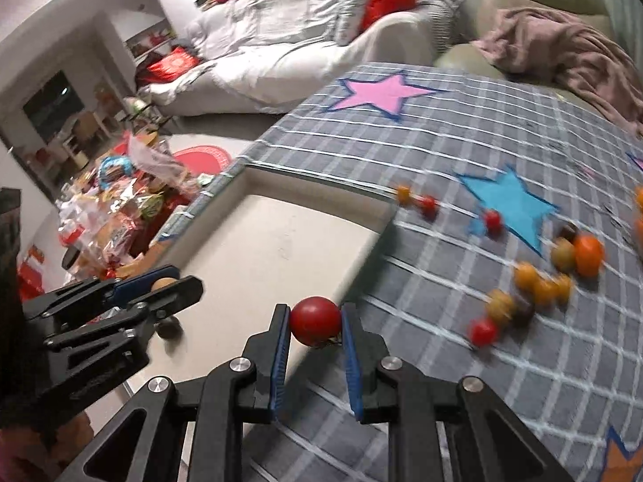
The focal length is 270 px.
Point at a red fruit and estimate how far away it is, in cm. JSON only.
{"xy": [314, 320], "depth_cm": 11.1}
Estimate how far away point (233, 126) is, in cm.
180.2
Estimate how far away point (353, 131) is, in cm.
38.0
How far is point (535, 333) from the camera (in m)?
0.16
